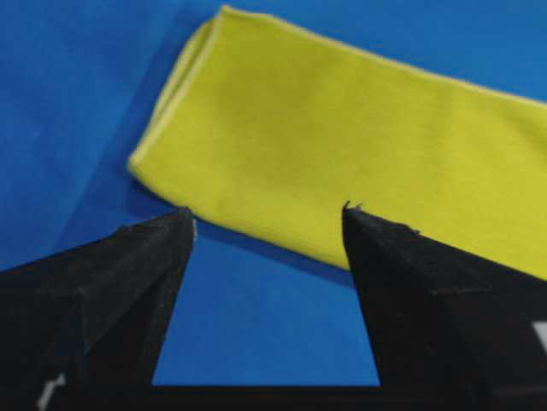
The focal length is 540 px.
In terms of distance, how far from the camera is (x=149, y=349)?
0.423 ft

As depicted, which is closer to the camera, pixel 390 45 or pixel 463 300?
pixel 463 300

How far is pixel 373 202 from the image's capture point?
0.298 meters

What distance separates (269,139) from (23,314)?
239mm

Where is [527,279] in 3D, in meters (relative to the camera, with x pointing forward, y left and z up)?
(0.100, -0.049, -0.014)

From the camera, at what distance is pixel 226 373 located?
0.256 metres

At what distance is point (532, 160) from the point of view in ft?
1.042

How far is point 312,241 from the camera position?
0.288 metres

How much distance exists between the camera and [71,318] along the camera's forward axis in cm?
9.0

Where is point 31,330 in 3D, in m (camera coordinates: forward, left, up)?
(0.089, 0.038, -0.021)

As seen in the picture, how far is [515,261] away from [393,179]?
0.251 feet

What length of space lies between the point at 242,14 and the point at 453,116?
14.5 centimetres

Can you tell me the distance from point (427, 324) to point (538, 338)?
0.059ft

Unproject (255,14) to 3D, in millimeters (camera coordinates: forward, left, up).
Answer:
(344, 5, 118)

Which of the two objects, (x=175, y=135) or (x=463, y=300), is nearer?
(x=463, y=300)

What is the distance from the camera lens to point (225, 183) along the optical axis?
0.988 feet

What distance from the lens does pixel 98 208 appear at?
296mm

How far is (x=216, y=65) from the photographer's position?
1.108 ft

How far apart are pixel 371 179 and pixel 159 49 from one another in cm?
16.3

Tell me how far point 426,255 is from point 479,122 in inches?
9.57
